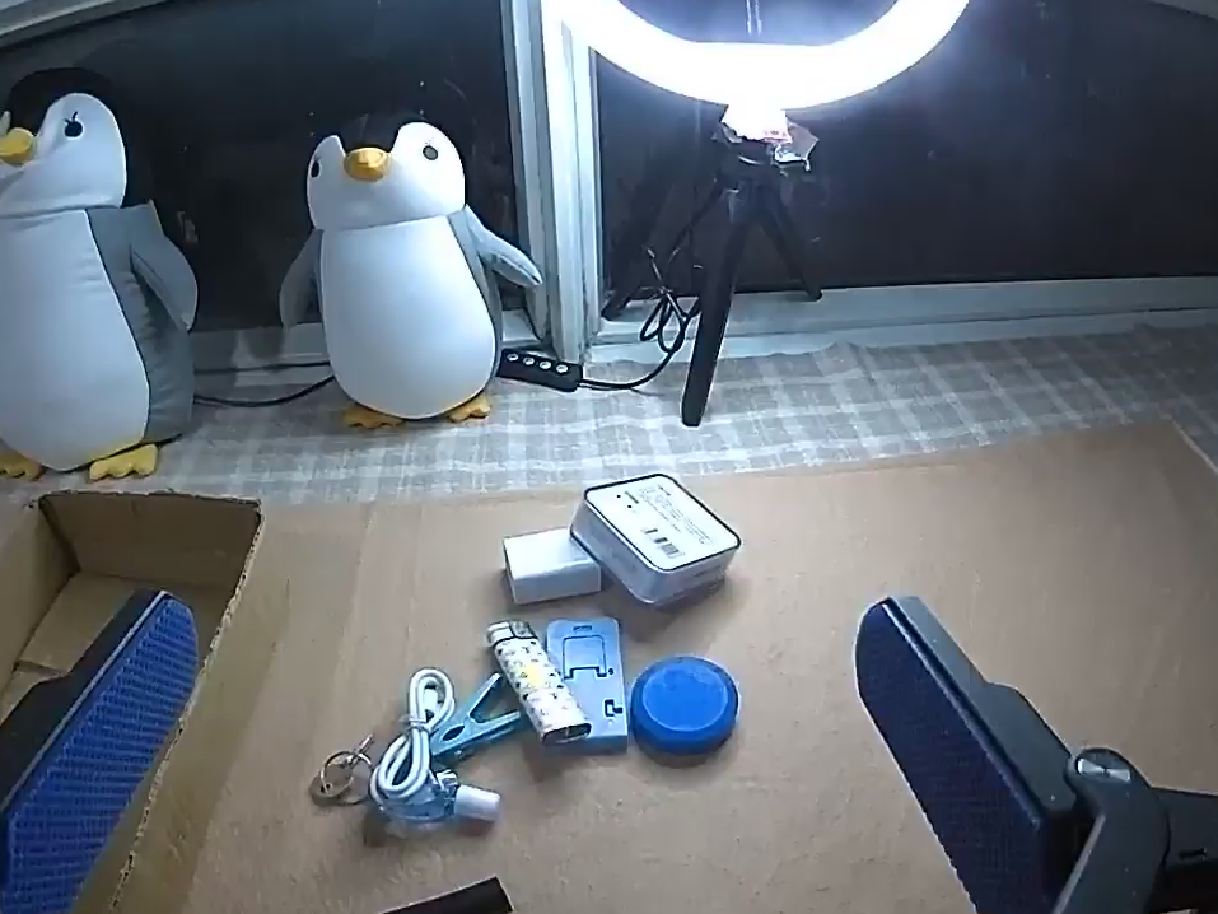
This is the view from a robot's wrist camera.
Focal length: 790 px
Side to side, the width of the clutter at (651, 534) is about 0.082 meters.
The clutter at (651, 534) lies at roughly 0.387 meters from the camera.
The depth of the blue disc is 0.329 meters.
